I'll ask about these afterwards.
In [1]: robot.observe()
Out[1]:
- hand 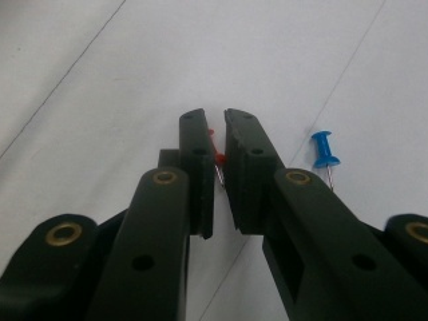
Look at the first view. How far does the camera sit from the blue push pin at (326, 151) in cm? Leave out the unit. 11.3
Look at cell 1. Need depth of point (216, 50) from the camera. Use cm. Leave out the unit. 12.0
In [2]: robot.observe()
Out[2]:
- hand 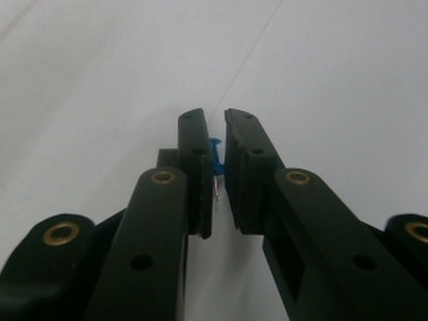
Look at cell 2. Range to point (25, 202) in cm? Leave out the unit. 10.2
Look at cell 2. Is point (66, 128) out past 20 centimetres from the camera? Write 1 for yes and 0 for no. 0
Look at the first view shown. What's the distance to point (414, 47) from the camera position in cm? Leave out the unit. 13.2
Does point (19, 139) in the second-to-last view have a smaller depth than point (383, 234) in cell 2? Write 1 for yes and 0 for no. 0
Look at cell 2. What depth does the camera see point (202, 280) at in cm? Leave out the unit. 10.6
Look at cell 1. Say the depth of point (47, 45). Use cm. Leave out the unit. 11.1
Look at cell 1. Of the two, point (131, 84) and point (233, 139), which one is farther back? point (131, 84)
